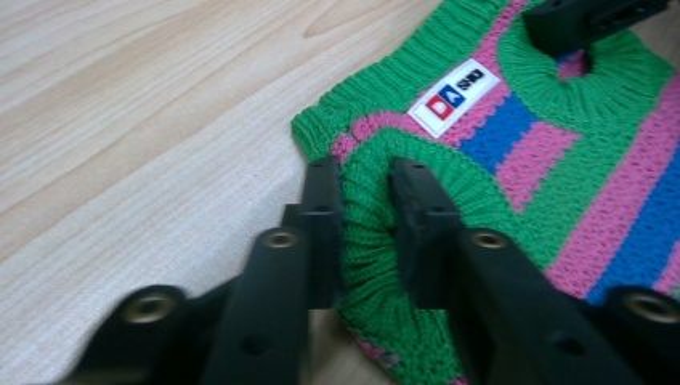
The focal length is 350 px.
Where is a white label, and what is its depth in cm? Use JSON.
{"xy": [451, 97], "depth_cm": 12.0}
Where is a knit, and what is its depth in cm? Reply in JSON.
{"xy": [554, 164], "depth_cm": 11.0}
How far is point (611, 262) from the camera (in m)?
0.097
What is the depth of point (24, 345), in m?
0.090
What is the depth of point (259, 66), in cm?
13.2
